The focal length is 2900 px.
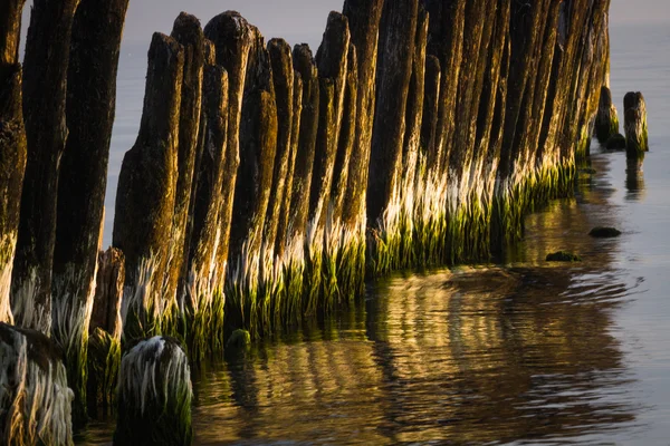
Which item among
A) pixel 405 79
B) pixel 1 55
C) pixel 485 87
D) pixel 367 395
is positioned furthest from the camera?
pixel 485 87

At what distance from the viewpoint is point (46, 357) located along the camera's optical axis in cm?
1041

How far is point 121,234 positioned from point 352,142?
18.7 feet

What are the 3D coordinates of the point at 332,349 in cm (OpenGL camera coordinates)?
(-2, -78, -1786)

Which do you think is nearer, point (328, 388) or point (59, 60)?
point (59, 60)

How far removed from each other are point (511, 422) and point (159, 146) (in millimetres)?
2662

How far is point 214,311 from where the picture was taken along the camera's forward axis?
661 inches

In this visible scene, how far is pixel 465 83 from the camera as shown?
84.7 feet

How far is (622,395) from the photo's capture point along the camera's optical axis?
14812 millimetres

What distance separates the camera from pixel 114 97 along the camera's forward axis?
46.6 ft

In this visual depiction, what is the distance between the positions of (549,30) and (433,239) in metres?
8.45

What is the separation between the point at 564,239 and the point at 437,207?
375cm

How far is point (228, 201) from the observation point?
16.7 m

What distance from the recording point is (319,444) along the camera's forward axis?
1320 centimetres

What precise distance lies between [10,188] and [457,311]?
8.80 meters

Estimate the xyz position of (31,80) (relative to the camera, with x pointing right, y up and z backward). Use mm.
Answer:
(-1353, 635, -12922)

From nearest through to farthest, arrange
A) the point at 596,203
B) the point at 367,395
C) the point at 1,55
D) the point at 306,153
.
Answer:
the point at 1,55 → the point at 367,395 → the point at 306,153 → the point at 596,203

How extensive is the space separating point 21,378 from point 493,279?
13.3 metres

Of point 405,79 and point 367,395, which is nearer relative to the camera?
point 367,395

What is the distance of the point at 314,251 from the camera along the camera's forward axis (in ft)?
64.3

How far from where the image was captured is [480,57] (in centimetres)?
2642

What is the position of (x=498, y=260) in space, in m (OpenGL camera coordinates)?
(1.44, -0.33, -25.45)

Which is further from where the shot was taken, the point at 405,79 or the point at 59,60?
the point at 405,79
